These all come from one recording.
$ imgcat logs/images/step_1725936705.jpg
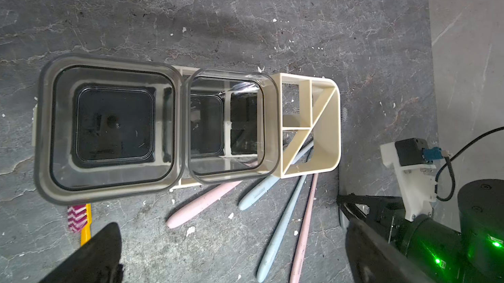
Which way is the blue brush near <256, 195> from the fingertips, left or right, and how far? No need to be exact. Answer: 3cm right.
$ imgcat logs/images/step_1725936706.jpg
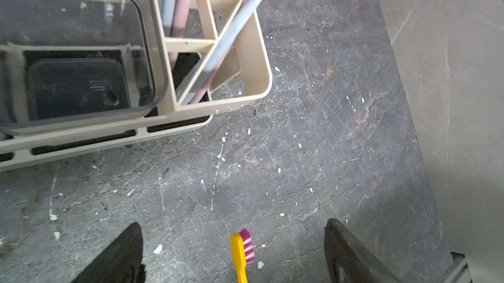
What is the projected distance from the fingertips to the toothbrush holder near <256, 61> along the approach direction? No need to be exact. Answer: 10cm.
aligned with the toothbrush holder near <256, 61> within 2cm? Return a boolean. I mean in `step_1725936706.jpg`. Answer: False
